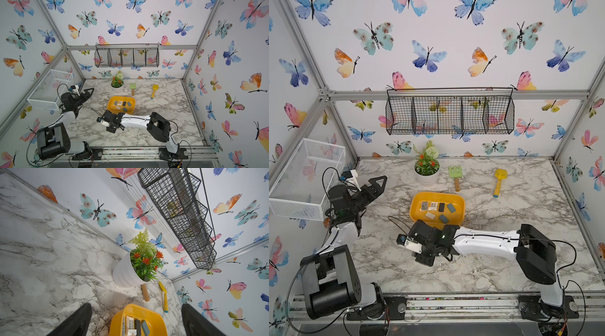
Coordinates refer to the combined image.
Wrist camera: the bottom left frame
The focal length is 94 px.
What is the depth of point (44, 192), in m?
0.33
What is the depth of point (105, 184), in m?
0.34
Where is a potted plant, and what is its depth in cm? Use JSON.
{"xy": [140, 261], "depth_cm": 33.0}
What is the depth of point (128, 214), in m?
0.43
